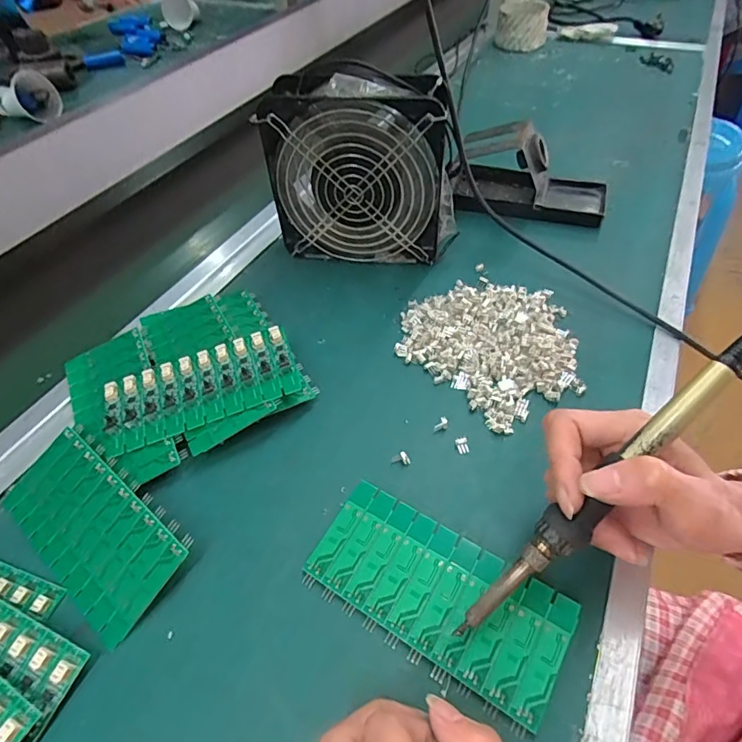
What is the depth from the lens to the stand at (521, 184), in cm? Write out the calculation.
Edges: (449, 169), (606, 190)
Real size parallel to the image plane ≈ 16.6 cm
Apparent size = √((606 - 449)² + (190 - 169)²) = 158 px
Focal length ≈ 470 px
Distance = focal length · real size / apparent size = 470 · 16.6 / 158 = 49.4 cm
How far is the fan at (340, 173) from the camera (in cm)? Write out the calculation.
Edges: (249, 119), (447, 119)
Real size parallel to the image plane ≈ 17.6 cm
Apparent size = 447 - 249 = 198 px
Distance = focal length · real size / apparent size = 470 · 17.6 / 198 = 41.8 cm
